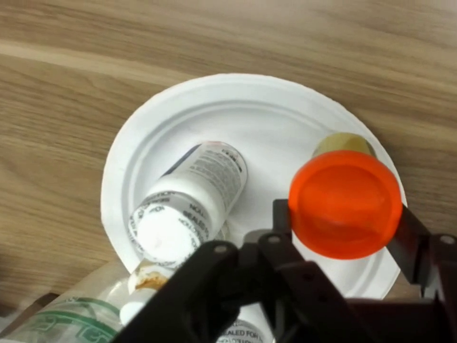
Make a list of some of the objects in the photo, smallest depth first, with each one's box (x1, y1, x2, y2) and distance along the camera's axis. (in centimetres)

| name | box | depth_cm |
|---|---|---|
| white bottle | [128, 141, 247, 269] | 17.9 |
| white cylindrical object | [119, 260, 174, 326] | 20.1 |
| white paper plate | [101, 74, 406, 298] | 22.9 |

